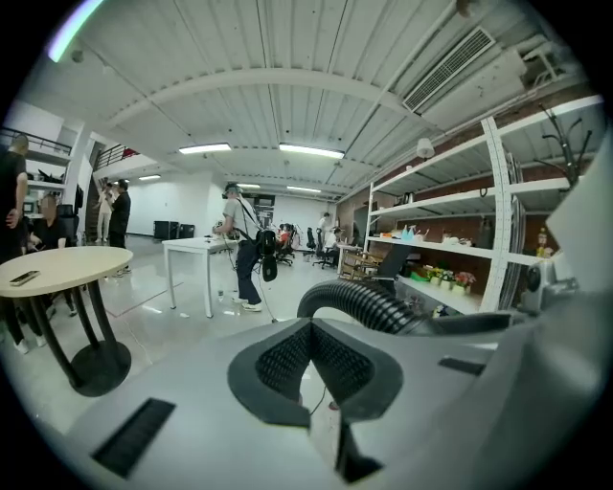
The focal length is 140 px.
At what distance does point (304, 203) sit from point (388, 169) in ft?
11.21

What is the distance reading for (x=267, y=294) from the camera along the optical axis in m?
2.11

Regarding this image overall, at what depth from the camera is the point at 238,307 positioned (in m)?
1.59

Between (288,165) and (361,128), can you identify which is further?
(288,165)

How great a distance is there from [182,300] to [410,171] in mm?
3252

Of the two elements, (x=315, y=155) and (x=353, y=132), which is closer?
(x=353, y=132)

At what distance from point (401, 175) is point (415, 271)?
4.076 ft

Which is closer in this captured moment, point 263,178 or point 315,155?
point 315,155

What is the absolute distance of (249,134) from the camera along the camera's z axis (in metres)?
2.43

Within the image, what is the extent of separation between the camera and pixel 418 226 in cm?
196.9

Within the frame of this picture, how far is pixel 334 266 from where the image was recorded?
14.840 ft

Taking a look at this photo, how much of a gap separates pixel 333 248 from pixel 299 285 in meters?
1.85

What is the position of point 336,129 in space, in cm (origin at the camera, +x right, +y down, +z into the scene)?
(49.7, -214.5, 217.6)

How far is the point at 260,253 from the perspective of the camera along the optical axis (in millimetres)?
1527

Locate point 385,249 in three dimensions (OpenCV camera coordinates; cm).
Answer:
(158.0, 4.5, 279.2)

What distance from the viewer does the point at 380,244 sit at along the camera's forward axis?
2.94 metres

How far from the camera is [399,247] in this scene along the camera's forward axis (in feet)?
5.13
